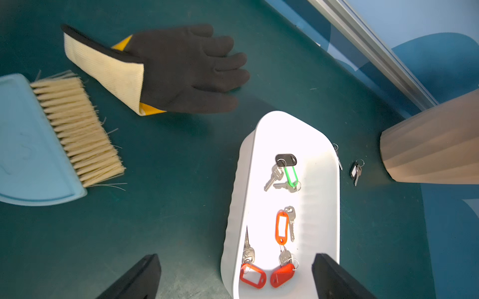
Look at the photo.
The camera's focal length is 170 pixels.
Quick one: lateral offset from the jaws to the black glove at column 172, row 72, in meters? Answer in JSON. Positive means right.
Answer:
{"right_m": -0.081}
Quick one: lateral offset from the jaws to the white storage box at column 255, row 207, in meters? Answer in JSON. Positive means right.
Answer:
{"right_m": 0.028}
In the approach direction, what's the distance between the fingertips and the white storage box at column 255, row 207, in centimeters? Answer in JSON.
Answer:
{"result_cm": 13.1}
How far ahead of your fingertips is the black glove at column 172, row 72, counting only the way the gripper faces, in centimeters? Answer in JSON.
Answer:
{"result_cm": 17.0}
